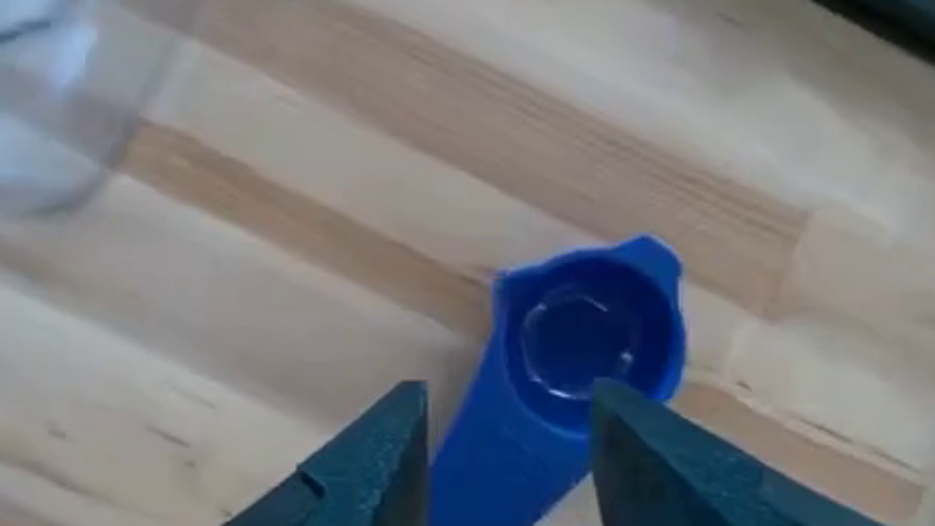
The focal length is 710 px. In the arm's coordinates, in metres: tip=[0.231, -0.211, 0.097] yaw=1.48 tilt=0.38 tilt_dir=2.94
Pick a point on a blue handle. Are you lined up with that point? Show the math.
Blue handle: at (590, 325)
Where the gripper would land: (473, 359)
Error right in the image: about 0.034 m
Error up in the image: about 0.009 m
Image right, in the arm's axes = (cos(yaw), sin(yaw)) = (cos(1.48), sin(1.48)) = (0.091, 0.996)
Image up, in the arm's axes = (-sin(yaw), cos(yaw)) = (-0.996, 0.091)
Move = error right * image right + error up * image up = 0.034 * (0.091, 0.996) + 0.009 * (-0.996, 0.091) = (-0.006, 0.035) m
Goal = tip + move = (0.231, -0.211) + (-0.006, 0.035) = (0.225, -0.176) m
Length of the move = sqrt((-0.006)^2 + 0.035^2) = 0.036 m
Lined up (within 0.02 m)? 0.036 >= 0.02, so no
